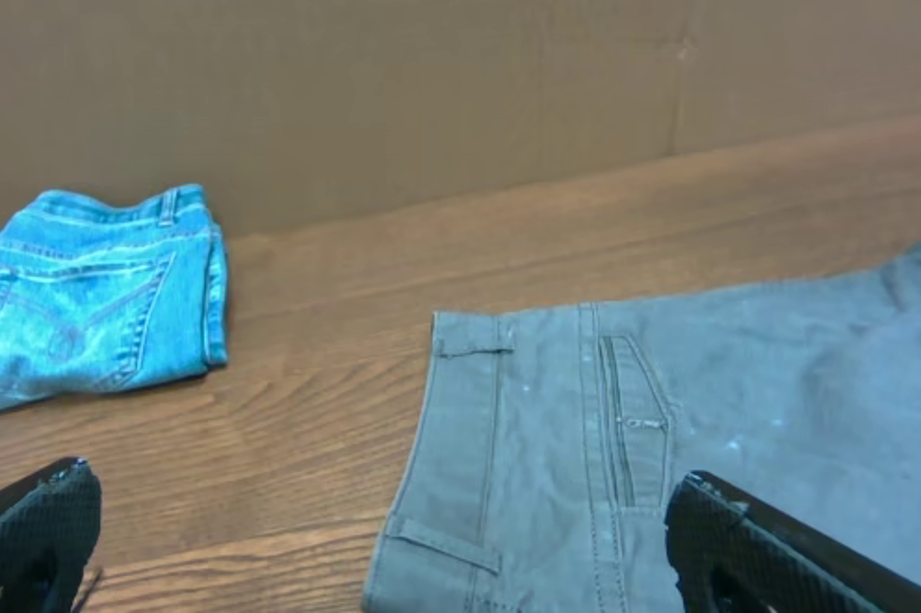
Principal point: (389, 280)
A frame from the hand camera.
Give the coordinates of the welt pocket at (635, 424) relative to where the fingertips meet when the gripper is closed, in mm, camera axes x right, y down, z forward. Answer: (134, 44, 230)
